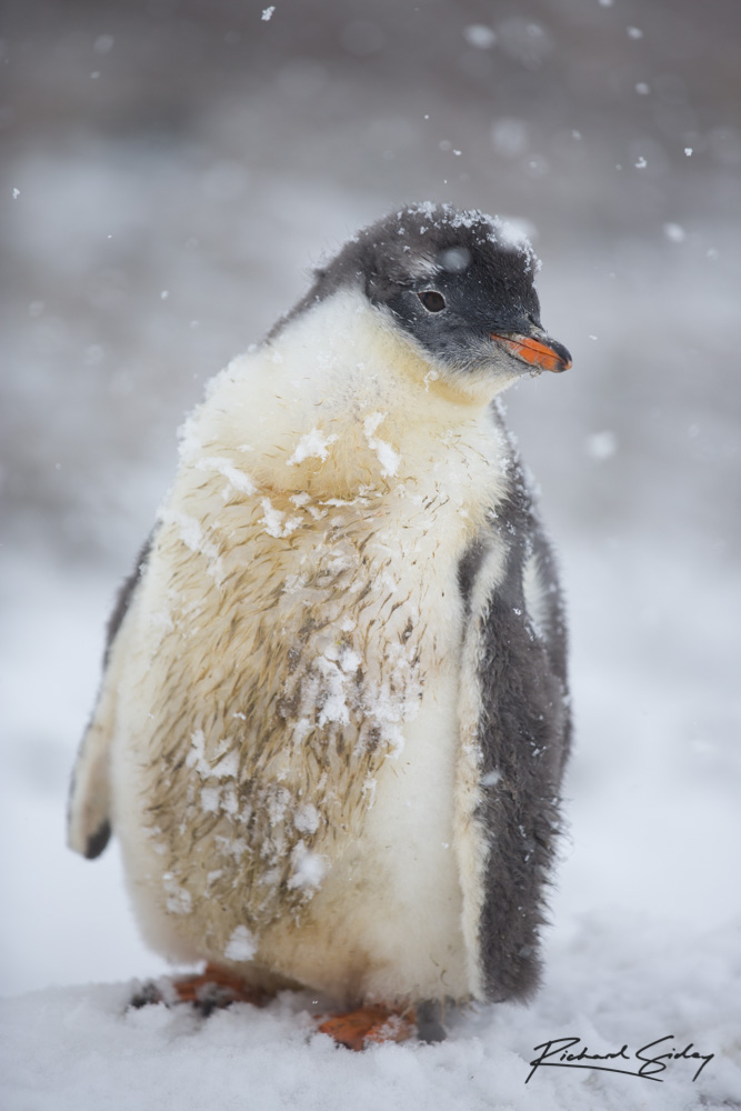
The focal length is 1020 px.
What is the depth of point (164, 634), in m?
0.62
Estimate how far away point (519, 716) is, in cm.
59.6
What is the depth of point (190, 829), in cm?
62.0
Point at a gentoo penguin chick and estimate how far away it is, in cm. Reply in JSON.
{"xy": [349, 644], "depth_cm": 58.2}
